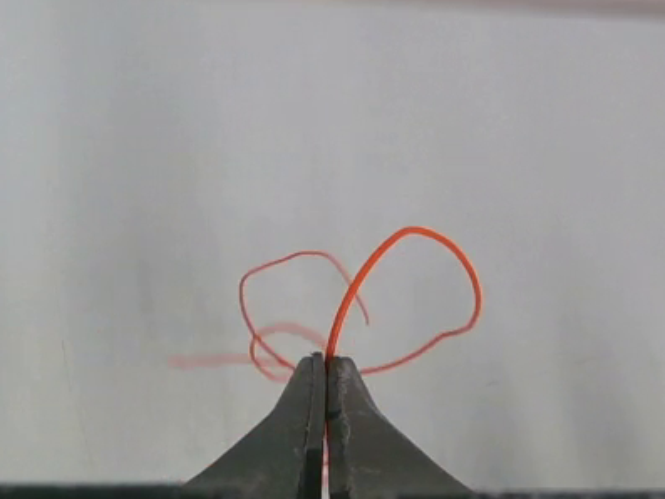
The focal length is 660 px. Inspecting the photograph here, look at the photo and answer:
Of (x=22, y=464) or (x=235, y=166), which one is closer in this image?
(x=22, y=464)

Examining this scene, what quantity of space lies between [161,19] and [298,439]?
0.41m

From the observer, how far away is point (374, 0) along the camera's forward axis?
498mm

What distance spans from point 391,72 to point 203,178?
162 millimetres

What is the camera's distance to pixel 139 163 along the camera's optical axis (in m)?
0.42

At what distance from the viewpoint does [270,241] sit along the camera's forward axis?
43.0 cm

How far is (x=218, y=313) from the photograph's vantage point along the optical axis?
0.41 m

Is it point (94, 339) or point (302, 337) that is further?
point (302, 337)

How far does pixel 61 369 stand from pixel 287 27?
0.907 ft

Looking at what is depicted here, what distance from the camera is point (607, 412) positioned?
0.47m

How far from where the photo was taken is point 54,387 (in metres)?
0.38

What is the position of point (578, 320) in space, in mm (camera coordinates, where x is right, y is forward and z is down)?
(181, 477, 52)

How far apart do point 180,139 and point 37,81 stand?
94 mm

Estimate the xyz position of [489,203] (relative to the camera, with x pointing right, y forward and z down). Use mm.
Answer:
(115, 481, -34)

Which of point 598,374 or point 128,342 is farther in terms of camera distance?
point 598,374

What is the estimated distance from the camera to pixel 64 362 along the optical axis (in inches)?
14.97

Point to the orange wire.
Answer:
(421, 231)

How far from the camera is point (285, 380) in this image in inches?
16.18
